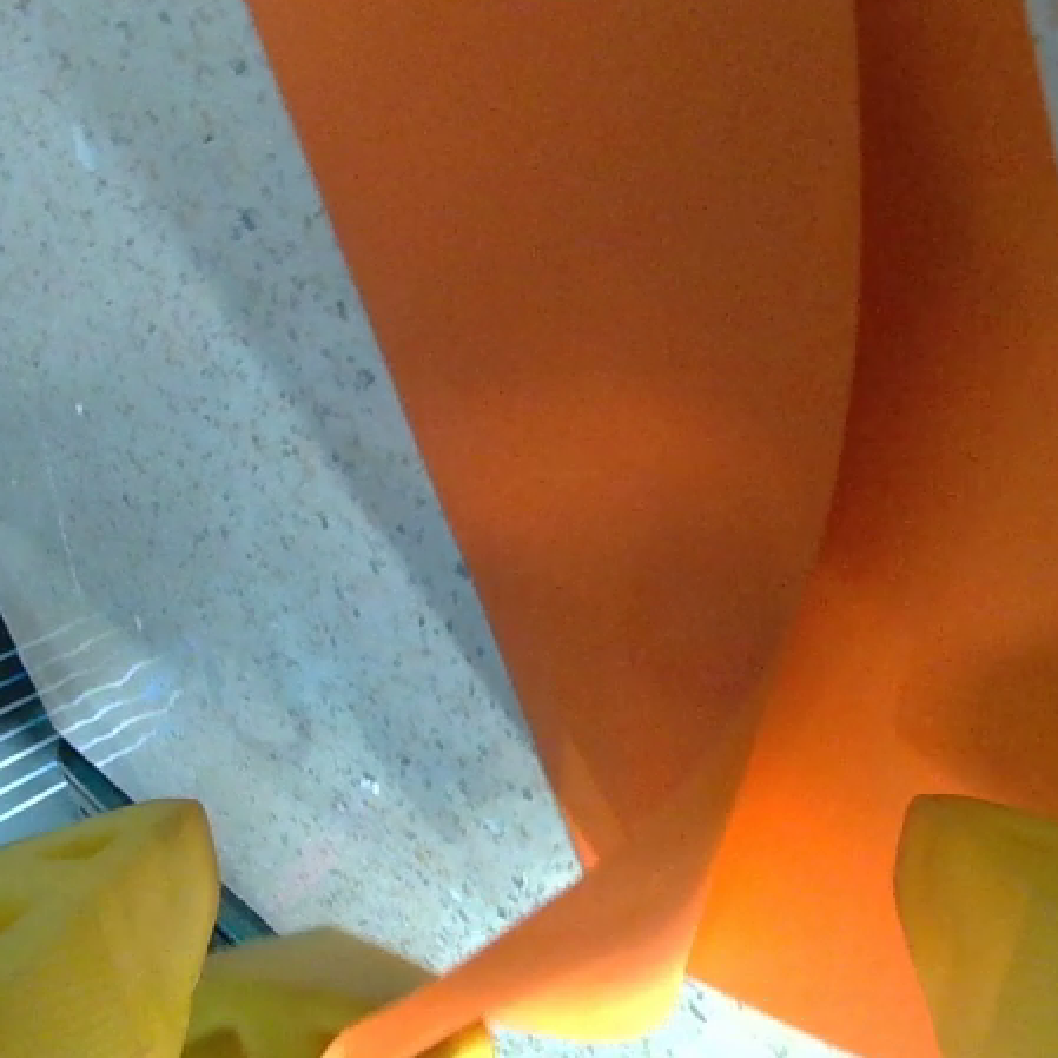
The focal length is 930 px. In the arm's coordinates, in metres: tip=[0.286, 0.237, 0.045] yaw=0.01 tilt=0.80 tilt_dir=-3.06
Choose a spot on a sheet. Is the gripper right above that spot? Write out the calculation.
Sheet: at (609, 281)
Spot straight below the gripper: (764, 674)
Offset right in the image ≈ -0.027 m
Offset up in the image ≈ 0.045 m
Image right, in the arm's axes = (cos(yaw), sin(yaw)) = (cos(0.01), sin(0.01)) = (1.000, 0.010)
Image up, in the arm's axes = (-sin(yaw), cos(yaw)) = (-0.010, 1.000)
Move = offset right × image right + offset up × image up = -0.027 × (1.000, 0.010) + 0.045 × (-0.010, 1.000) = (-0.027, 0.045) m
New position = tip + move = (0.286, 0.237) + (-0.027, 0.045) = (0.259, 0.282) m
Distance to move = √((-0.027)² + 0.045²) = 0.052 m
Lined up (within 0.02 m)? 0.052 ≥ 0.02, so no
